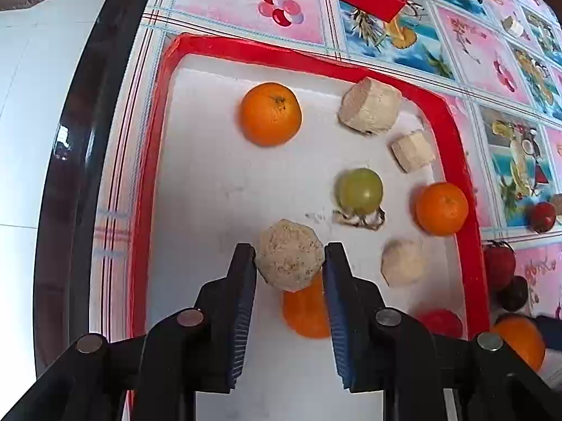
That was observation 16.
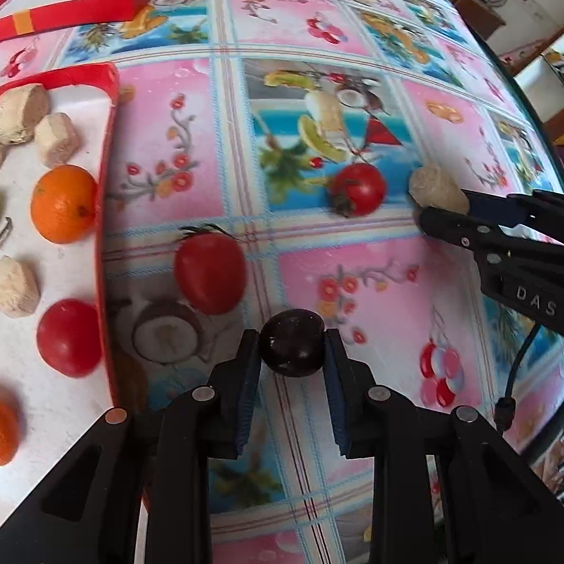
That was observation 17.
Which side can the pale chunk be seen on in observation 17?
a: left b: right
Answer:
b
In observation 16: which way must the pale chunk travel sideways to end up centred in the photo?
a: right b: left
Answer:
b
